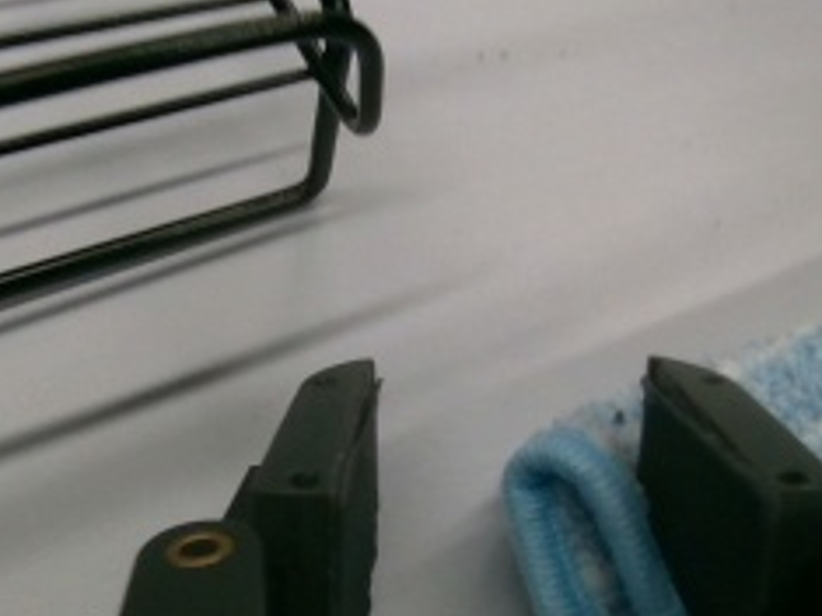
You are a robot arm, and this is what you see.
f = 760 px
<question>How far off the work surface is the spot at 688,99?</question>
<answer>0 cm</answer>
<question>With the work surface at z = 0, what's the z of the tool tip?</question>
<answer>2 cm</answer>
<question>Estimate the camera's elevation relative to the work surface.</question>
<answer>12 cm</answer>
